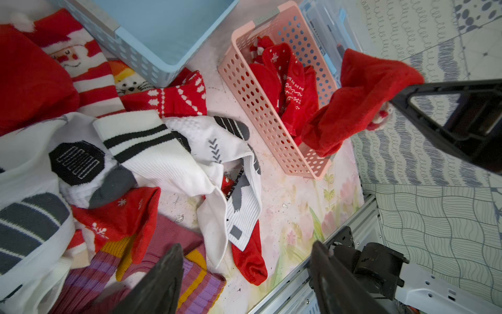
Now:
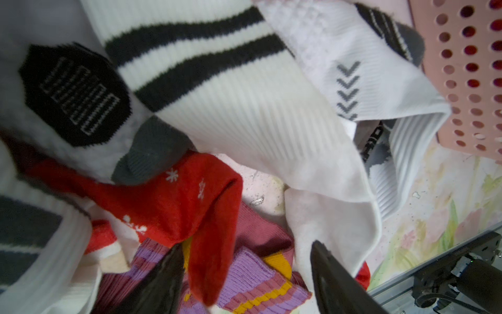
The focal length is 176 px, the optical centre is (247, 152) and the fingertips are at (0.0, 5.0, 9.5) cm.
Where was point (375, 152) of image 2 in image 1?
[242, 179]
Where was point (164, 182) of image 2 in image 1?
[116, 207]
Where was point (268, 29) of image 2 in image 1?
[168, 131]
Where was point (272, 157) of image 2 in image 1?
[173, 178]
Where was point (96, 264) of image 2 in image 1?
[70, 256]
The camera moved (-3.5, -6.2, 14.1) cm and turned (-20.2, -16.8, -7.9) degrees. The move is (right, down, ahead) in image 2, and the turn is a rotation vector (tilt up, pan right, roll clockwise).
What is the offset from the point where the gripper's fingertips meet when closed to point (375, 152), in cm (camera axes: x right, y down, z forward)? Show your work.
Match in image 1: (242, 179)
Lens distortion: small
Without the rotation = (242, 179) rotated by (20.2, 16.8, 7.9) degrees = (296, 119)
Shift in x = 296 - 375 = -79 px
Pixels from centre = 296 - 247 = 49 px
Depth = (focal length * move right - pixels from centre * move ahead) / shift = (176 * (-3.5) - 49 * 14.1) / (-79) = (-616 - 690.9) / (-79) = -1306.9 / (-79) = 16.5 cm
Right of the camera = (x - centre x) * depth / focal length = (375 - 247) * 16.5 / 176 = 12.0 cm
Down from the camera = (y - centre y) * depth / focal length = (152 - 152) * 16.5 / 176 = 0.0 cm
From the fingertips = (right, down, depth) - fingertips = (12.0, 0.0, 16.5) - (0.0, 5.0, 9.5) = (12.0, -5.0, 7.0) cm
Between the fingers? no
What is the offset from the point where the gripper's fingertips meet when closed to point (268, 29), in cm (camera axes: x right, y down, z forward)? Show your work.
Match in image 1: (168, 131)
Lens distortion: small
Without the rotation = (168, 131) rotated by (20.2, 16.8, 7.9) degrees = (227, 59)
Shift in x = 227 - 268 = -41 px
Pixels from centre = 227 - 247 = -20 px
Depth = (focal length * move right - pixels from centre * move ahead) / shift = (176 * (-3.5) - (-20) * 14.1) / (-41) = (-616 - (-282)) / (-41) = -334 / (-41) = 8.1 cm
Right of the camera: about 1.0 cm
Down from the camera: about -5.4 cm
From the fingertips = (right, down, depth) - fingertips = (1.0, -5.4, 8.1) - (0.0, 5.0, 9.5) = (1.0, -10.4, -1.4) cm
Between the fingers? no
